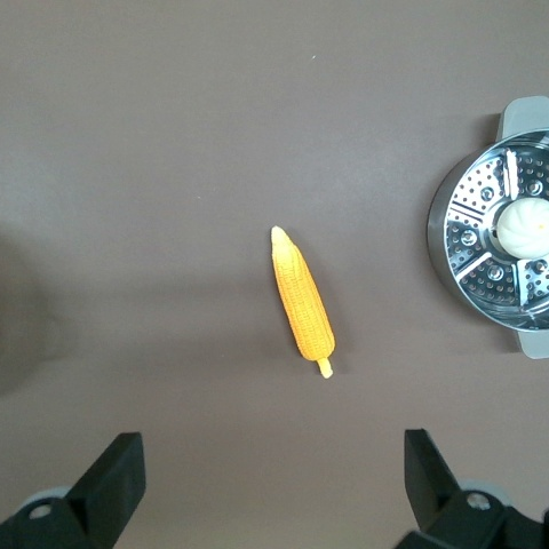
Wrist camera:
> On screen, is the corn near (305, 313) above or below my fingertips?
above
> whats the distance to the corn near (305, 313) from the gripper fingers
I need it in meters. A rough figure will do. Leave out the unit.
0.40
